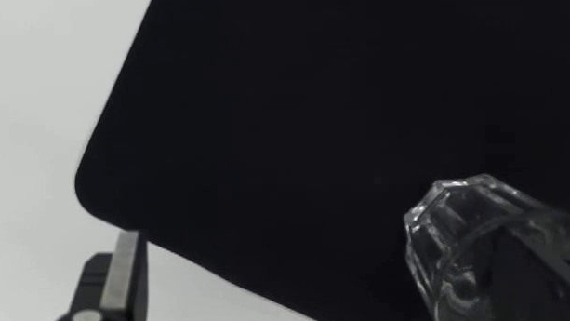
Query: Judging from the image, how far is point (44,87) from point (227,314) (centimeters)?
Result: about 15.1 cm
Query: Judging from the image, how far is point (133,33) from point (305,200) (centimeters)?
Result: about 11.7 cm
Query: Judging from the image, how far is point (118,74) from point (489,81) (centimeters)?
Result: about 17.4 cm
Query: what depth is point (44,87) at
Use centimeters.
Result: about 29.8 cm
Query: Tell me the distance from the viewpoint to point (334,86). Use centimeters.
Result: about 30.9 cm
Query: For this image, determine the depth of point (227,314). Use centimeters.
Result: about 33.7 cm
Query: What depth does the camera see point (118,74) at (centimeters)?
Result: about 29.9 cm
